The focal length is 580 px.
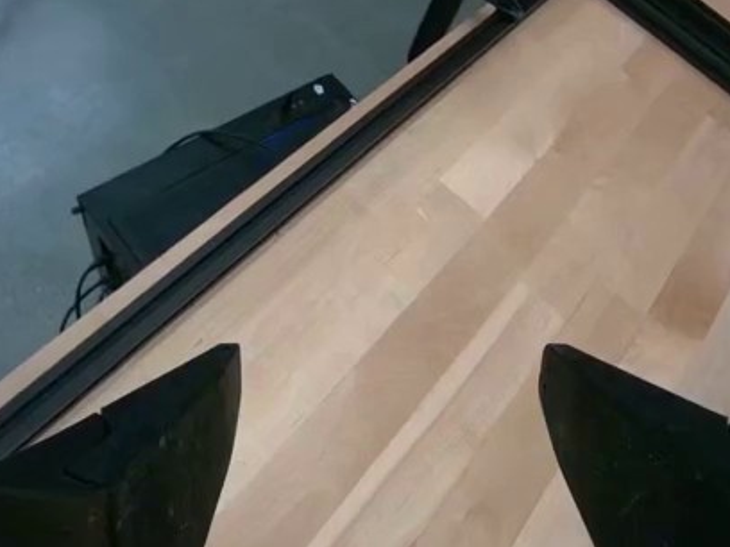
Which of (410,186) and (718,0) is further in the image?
(718,0)

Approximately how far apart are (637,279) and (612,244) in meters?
0.03

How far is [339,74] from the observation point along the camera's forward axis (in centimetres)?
162.0

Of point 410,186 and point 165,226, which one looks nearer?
point 410,186

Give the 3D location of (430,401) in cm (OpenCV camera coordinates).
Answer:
(4.2, 8.2, 37.7)

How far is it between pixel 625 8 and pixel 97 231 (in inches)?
26.59

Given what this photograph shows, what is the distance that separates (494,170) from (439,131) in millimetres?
55

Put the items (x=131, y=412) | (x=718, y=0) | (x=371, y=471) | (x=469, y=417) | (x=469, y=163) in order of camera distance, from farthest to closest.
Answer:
(x=718, y=0)
(x=469, y=163)
(x=469, y=417)
(x=371, y=471)
(x=131, y=412)

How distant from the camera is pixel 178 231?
2.411 feet

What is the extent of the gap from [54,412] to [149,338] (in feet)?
0.21

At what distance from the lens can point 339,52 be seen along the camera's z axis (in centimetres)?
165.4

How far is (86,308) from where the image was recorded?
3.767 ft

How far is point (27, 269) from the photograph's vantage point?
1.15 metres

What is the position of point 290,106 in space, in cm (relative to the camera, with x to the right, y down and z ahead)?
(-11.4, -25.7, 88.0)

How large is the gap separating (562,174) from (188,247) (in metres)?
0.32

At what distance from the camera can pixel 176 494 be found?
0.07 m

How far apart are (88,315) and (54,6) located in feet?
4.86

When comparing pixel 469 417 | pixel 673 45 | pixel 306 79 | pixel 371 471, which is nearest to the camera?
pixel 371 471

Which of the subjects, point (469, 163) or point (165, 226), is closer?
point (469, 163)

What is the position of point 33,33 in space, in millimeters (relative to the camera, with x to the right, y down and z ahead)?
(-832, -604, 1391)

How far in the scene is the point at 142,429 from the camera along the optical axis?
0.07 metres

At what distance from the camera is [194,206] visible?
761mm

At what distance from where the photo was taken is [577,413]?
92 mm
